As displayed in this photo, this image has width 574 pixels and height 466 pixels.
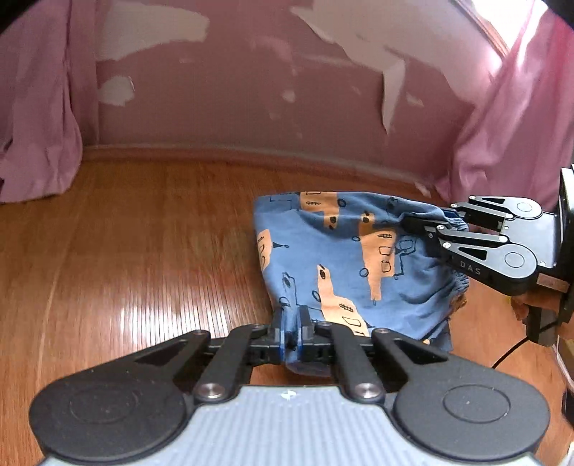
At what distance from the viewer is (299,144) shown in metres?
0.56

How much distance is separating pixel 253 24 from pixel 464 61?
1.891 ft

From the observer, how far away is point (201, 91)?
0.41 m

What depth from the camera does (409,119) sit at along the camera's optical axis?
0.59 meters

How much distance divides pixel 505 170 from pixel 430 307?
62.5 centimetres

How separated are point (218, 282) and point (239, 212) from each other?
125mm

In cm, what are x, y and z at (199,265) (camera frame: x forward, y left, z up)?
(27.1, 9.2, -1.6)

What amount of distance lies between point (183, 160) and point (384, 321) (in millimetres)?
388

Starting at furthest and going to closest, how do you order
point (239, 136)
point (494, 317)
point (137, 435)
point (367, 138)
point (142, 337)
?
point (367, 138), point (239, 136), point (494, 317), point (142, 337), point (137, 435)

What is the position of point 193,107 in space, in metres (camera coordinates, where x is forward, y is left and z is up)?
(0.428, 0.175, 0.265)

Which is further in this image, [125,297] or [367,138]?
[367,138]

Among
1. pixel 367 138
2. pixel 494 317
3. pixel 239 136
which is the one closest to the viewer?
pixel 494 317

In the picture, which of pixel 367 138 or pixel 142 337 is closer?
pixel 142 337

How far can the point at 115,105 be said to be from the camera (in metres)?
0.36

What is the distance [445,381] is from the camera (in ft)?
0.19

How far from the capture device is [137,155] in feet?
1.25

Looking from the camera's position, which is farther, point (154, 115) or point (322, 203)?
point (154, 115)

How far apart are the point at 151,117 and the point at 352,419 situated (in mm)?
528

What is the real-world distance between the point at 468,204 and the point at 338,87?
0.40 metres

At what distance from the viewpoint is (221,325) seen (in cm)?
22.9

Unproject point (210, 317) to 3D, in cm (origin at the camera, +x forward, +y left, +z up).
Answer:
(23.2, 7.0, -6.0)

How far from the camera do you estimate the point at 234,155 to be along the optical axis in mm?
470

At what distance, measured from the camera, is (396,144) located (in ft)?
2.09
